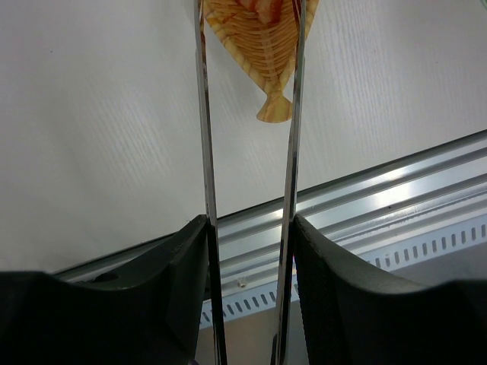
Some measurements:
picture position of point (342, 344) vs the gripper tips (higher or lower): Lower.
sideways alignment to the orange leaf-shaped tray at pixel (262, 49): Right: 1 centimeter.
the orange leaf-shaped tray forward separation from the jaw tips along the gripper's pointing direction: 14 centimeters.
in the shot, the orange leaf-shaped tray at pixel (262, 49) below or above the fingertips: Above.
